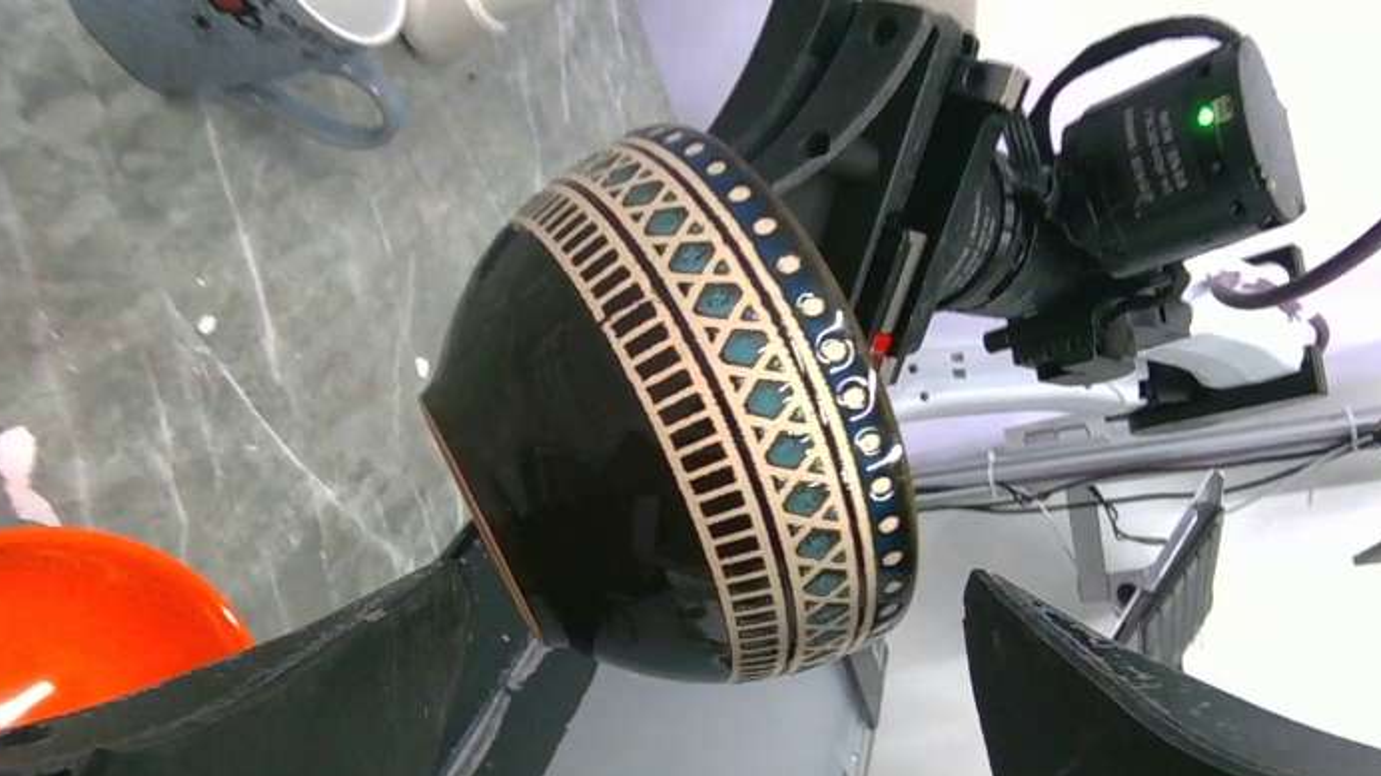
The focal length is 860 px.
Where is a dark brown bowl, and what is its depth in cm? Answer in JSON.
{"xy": [653, 399], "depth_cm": 12.4}
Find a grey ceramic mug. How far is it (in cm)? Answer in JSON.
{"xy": [194, 44], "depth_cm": 27.5}
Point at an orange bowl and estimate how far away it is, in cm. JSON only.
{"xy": [60, 617], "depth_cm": 21.8}
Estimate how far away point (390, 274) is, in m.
0.395
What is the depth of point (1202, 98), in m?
0.243
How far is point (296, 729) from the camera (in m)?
0.094
